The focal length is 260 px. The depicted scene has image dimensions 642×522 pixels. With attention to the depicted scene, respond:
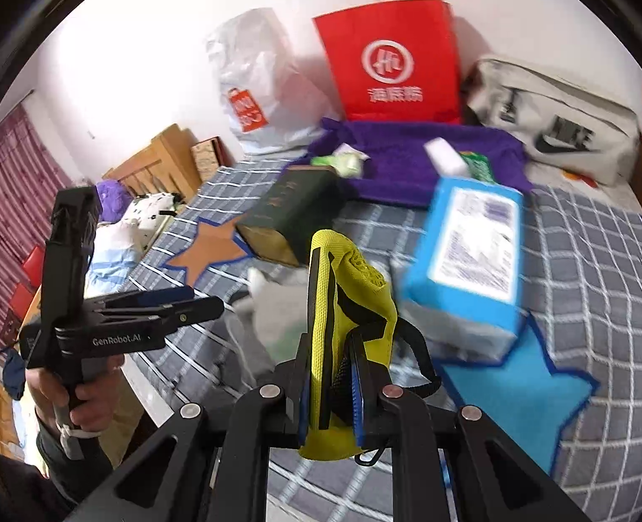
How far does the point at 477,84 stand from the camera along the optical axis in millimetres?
323

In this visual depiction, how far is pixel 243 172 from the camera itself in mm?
512

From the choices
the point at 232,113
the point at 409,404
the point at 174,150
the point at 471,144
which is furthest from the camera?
the point at 174,150

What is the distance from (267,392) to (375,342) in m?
0.074

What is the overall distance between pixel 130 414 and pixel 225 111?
0.950 meters

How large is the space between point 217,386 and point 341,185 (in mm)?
274

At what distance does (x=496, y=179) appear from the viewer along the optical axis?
0.283 m

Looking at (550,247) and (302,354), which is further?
(550,247)

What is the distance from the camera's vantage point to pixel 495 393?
144 millimetres

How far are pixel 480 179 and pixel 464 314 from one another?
241 mm

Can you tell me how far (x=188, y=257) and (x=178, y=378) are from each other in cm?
20.7

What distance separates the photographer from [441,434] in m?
0.058

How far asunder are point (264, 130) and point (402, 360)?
483mm

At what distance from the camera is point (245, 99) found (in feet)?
1.364

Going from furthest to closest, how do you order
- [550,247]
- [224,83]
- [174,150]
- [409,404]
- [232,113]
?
[174,150] → [232,113] → [224,83] → [550,247] → [409,404]

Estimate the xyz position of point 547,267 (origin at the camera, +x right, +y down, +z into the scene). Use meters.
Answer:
(0.236, 0.002, 0.191)

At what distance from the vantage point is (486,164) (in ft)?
1.014

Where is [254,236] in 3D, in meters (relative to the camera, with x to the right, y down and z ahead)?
(-0.076, -0.028, 0.286)

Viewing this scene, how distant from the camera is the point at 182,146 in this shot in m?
0.843

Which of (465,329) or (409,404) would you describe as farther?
(465,329)

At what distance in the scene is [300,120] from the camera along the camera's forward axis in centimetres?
45.5

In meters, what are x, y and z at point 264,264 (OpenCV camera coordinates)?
(-0.070, 0.005, 0.314)

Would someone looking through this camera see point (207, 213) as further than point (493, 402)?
Yes
